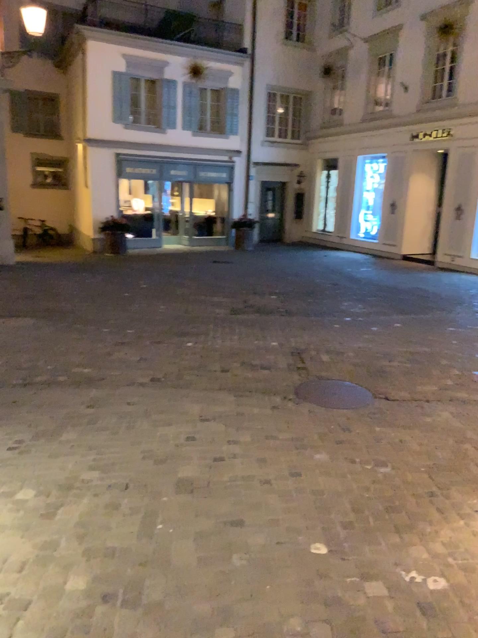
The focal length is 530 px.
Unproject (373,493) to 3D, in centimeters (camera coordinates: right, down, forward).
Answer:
(82, 110, 320)

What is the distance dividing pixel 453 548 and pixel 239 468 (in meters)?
1.36

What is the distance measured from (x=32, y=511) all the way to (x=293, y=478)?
1557mm

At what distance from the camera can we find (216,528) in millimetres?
2811

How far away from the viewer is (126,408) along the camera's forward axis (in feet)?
14.5

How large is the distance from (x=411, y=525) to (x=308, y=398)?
1.97m

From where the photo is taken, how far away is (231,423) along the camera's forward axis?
421 centimetres

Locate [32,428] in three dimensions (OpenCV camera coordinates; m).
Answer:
(-1.54, 0.88, 3.97)

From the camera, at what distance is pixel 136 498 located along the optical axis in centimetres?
307

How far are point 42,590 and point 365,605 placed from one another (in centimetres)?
141

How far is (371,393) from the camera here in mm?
4949

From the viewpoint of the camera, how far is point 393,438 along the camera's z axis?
4.01 m

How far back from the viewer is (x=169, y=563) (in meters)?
2.52

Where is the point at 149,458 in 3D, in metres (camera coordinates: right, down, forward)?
(-0.60, 0.99, 3.57)

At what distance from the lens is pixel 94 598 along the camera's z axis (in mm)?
2279

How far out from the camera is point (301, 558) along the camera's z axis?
8.50ft
